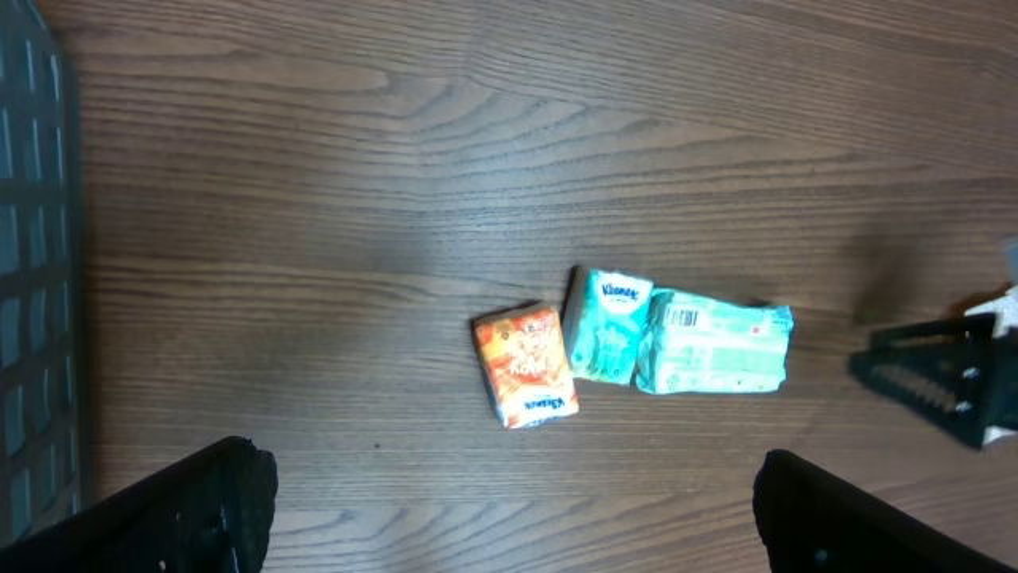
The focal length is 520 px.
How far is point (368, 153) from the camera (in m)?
0.314
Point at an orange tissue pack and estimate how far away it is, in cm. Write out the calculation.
Position in the image: (520, 349)
Opposite edges: (513, 310), (538, 423)
Size in the image = sqrt((538 - 513)**2 + (423 - 310)**2) = 116 px
Actual size ~ 7.7 cm
Depth = focal length * actual size / size in the image = 520 * 7.7 / 116 = 34.5 cm
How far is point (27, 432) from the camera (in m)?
0.213
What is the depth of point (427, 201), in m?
0.327
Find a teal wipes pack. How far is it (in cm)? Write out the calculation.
Position in the image: (610, 295)
Opposite edges: (591, 380), (615, 273)
Size in the image = sqrt((615 - 591)**2 + (380 - 273)**2) = 110 px
Actual size ~ 7.3 cm
Depth = focal length * actual size / size in the image = 520 * 7.3 / 110 = 34.5 cm
